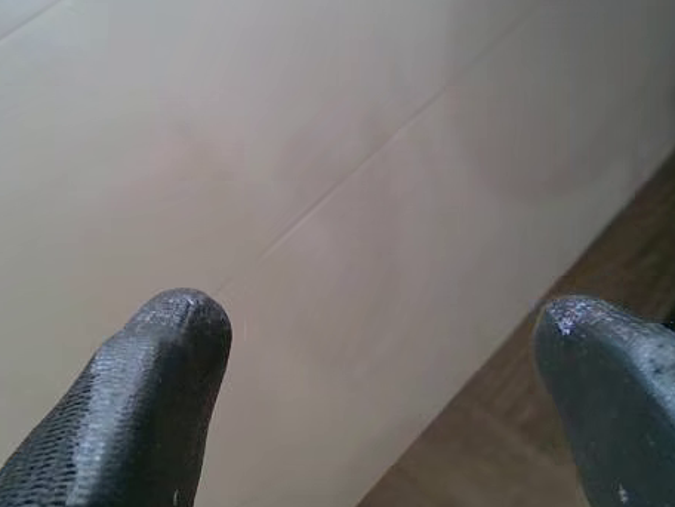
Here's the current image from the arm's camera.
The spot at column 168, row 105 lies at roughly 427 millimeters from the camera.
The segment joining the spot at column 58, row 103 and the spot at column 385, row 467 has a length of 682 millimeters.
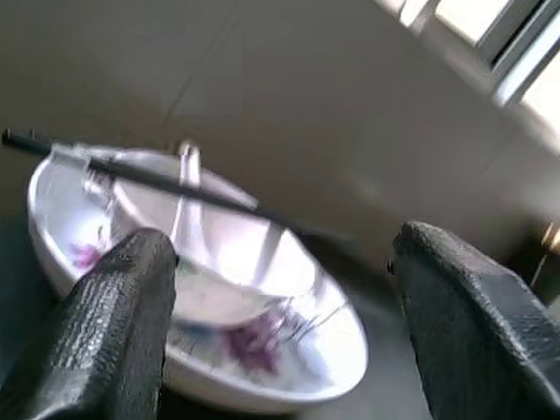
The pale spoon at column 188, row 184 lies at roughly 309 millimeters from the camera.
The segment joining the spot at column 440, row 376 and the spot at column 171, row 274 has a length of 50 millimeters.
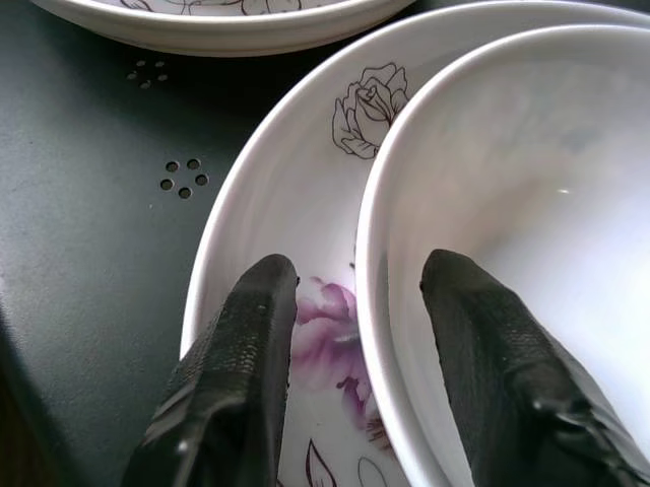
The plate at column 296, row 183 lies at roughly 129 millimeters from the camera.
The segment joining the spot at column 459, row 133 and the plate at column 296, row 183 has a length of 50 millimeters.
